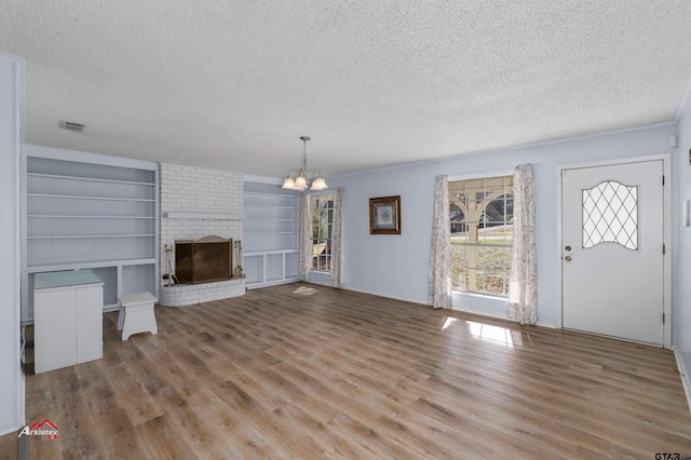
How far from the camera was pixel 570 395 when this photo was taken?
258 centimetres

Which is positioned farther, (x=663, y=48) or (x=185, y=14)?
(x=663, y=48)

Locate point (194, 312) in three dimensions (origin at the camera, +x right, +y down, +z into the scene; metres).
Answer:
(-2.48, 1.36, 5.12)

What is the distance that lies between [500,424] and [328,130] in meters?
3.31

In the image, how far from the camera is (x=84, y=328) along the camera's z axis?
10.7ft

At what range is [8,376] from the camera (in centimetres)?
211

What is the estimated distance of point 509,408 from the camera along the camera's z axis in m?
2.39

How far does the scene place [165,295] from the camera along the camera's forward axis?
18.2ft

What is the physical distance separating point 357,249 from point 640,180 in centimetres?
460

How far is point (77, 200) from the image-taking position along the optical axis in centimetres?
518

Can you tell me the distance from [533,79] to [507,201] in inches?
107

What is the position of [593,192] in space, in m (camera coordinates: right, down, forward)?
(3.22, -0.48, 4.05)

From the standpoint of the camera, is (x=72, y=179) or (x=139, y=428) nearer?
(x=139, y=428)

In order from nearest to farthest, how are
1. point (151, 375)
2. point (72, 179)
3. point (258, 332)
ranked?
point (151, 375) → point (258, 332) → point (72, 179)

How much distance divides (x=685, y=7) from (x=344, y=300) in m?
5.30

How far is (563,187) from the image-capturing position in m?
4.25

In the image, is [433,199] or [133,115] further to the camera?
[433,199]

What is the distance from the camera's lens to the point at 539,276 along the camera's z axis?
14.6 ft

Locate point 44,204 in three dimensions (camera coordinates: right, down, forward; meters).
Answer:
(-4.72, -0.40, 4.88)

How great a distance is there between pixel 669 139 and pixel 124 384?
6.14 metres

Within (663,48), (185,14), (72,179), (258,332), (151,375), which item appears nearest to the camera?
(185,14)

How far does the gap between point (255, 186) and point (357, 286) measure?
3.46m

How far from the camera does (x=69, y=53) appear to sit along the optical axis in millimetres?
2139
